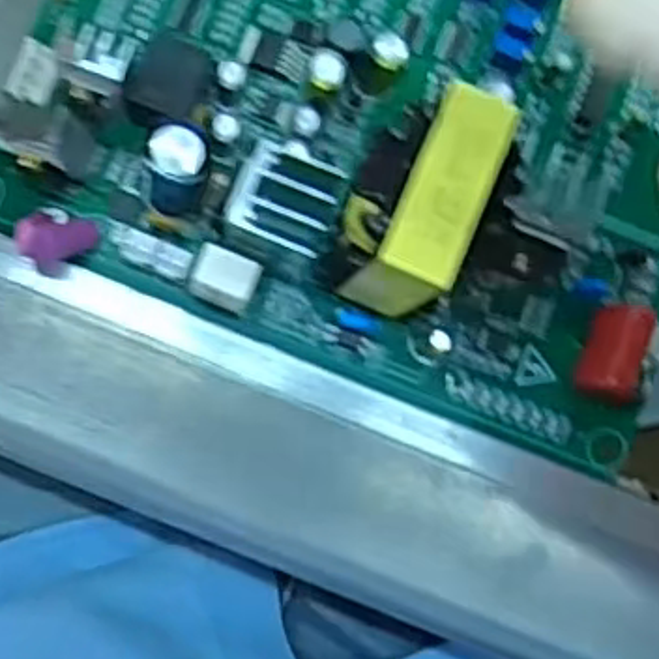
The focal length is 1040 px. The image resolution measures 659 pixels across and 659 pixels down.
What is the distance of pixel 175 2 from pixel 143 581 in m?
0.202

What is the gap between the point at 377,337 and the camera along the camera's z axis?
26.2 centimetres

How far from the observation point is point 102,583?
0.366 metres

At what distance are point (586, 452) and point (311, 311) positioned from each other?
0.252 feet

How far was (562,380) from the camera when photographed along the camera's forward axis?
26.7 centimetres

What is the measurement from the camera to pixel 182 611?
35.7 cm

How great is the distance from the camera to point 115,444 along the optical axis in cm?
24.2

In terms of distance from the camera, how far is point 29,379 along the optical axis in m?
0.240

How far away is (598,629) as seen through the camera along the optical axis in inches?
9.97

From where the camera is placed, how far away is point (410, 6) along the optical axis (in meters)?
0.274

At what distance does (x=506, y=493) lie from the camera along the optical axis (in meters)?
0.248

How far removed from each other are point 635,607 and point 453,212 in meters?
0.107

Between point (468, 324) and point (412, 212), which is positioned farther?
point (468, 324)

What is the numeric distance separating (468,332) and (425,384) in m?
0.017

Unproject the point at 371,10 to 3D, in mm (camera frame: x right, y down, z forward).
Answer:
(10, -82, 273)

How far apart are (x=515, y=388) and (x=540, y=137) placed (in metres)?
0.065

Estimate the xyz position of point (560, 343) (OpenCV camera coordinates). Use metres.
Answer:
(0.058, 0.004, 0.270)

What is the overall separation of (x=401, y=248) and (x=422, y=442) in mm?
57

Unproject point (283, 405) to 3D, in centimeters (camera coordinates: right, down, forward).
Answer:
(-1.1, 1.8, 24.7)
